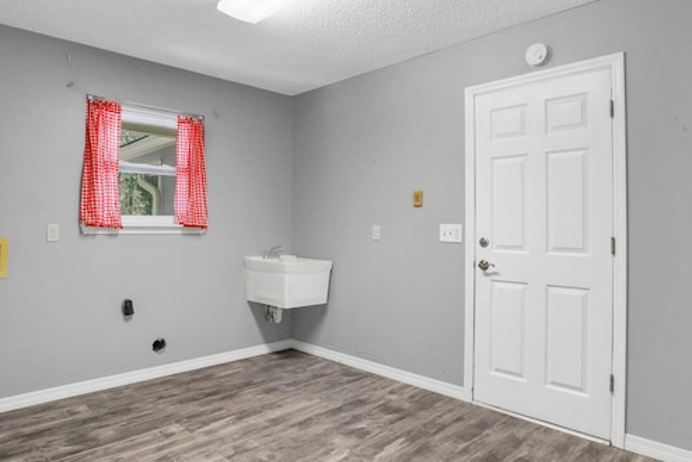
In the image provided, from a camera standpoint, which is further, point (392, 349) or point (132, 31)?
point (392, 349)

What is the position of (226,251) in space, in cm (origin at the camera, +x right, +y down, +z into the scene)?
(-107, 18, 410)

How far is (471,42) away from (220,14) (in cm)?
171

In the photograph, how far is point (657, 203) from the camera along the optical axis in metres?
2.52

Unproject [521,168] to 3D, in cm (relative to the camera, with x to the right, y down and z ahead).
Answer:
(112, -40, 301)

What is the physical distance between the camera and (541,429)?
9.35 ft

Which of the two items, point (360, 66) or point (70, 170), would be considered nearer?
point (70, 170)

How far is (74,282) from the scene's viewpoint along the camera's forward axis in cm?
323

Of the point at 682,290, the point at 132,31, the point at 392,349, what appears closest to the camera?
the point at 682,290

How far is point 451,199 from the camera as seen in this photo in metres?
3.38

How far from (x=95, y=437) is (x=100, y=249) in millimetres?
1343

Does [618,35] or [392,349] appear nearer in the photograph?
[618,35]

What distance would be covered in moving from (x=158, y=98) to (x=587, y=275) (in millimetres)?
3320

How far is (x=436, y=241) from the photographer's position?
348 centimetres

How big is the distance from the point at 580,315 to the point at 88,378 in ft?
10.9

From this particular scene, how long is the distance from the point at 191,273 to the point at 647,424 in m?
3.26

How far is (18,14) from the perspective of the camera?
2795mm

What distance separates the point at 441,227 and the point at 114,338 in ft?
8.43

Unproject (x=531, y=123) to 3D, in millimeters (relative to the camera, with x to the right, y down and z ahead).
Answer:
(1168, -678, 2968)

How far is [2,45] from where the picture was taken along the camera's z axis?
292cm

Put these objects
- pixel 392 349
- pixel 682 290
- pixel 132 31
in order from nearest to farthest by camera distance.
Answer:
pixel 682 290 → pixel 132 31 → pixel 392 349

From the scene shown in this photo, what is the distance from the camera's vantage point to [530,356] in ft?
9.82

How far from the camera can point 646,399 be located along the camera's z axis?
8.36ft
